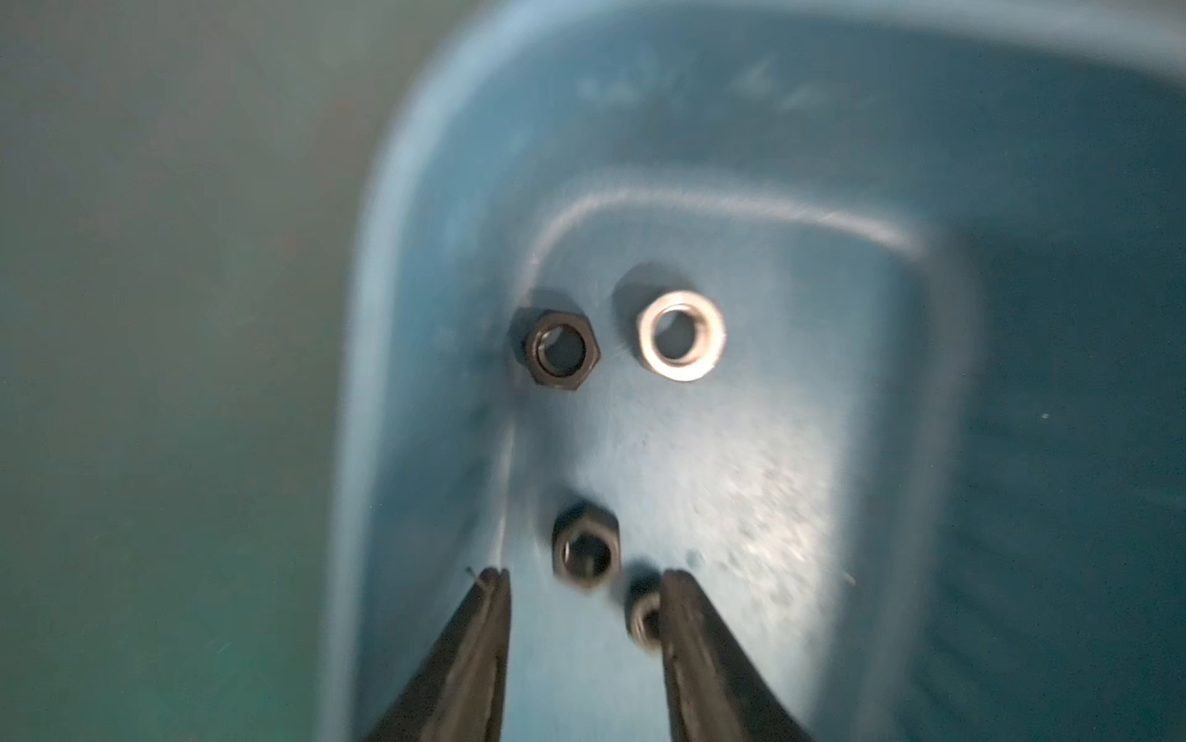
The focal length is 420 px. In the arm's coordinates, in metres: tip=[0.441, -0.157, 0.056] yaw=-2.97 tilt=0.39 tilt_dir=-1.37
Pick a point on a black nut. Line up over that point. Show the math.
Black nut: at (587, 556)
Going straight down, the gripper lands at: (588, 529)
Gap right in the image ≈ -0.001 m
Gap up in the image ≈ -0.009 m
Image right, in the arm's axes = (cos(yaw), sin(yaw)) = (cos(-2.97), sin(-2.97)) = (-0.985, -0.171)
Image up, in the arm's axes = (-sin(yaw), cos(yaw)) = (0.171, -0.985)
Move = gap right × image right + gap up × image up = -0.001 × (-0.985, -0.171) + (-0.009) × (0.171, -0.985) = (-0.001, 0.009) m
New position = tip + move = (0.441, -0.157) + (-0.001, 0.009) = (0.440, -0.148) m
Distance to move = √((-0.001)² + 0.009²) = 0.009 m
Lined up before moving (within 0.02 m)? 0.009 < 0.02, so yes
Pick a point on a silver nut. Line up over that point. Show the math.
Silver nut: at (682, 334)
Going straight down, the gripper lands at: (588, 529)
Gap right in the image ≈ 0.029 m
Gap up in the image ≈ 0.055 m
Image right, in the arm's axes = (cos(yaw), sin(yaw)) = (cos(-2.97), sin(-2.97)) = (-0.985, -0.171)
Image up, in the arm's axes = (-sin(yaw), cos(yaw)) = (0.171, -0.985)
Move = gap right × image right + gap up × image up = 0.029 × (-0.985, -0.171) + 0.055 × (0.171, -0.985) = (-0.019, -0.059) m
New position = tip + move = (0.441, -0.157) + (-0.019, -0.059) = (0.422, -0.216) m
Distance to move = √((-0.019)² + (-0.059)²) = 0.062 m
Lined up before moving (within 0.02 m)? 0.062 ≥ 0.02, so no
